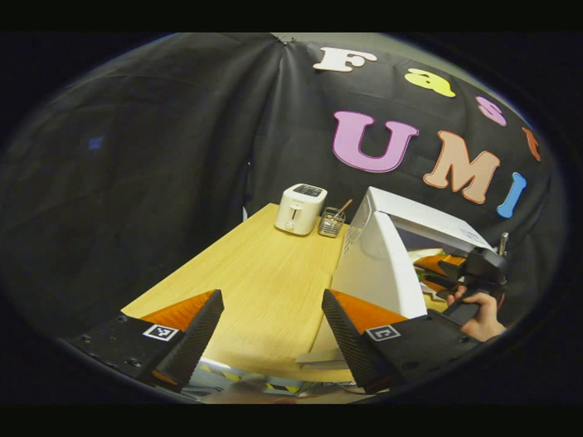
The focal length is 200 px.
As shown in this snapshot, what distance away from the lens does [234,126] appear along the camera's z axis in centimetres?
61.6

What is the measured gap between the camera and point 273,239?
623mm

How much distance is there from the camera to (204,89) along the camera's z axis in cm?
41.6

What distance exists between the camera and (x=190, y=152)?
50.4 cm

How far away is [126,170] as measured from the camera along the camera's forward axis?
339 millimetres

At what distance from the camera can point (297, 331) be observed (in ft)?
1.068

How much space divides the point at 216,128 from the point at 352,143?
1.617 feet

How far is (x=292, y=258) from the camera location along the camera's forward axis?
54.9 cm

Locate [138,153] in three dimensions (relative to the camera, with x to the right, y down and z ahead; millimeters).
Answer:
(-382, -192, 352)

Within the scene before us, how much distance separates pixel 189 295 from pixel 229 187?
0.532 metres

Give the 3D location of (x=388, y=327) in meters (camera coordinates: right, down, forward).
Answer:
(0.050, 0.061, 0.074)

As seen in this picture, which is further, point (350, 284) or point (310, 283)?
point (310, 283)

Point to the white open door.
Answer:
(381, 267)

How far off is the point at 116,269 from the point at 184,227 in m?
0.303

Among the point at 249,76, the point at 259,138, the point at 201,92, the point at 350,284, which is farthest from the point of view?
the point at 259,138

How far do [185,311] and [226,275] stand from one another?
1.164 feet

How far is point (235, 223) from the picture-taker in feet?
2.927

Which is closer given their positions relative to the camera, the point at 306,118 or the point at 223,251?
the point at 223,251
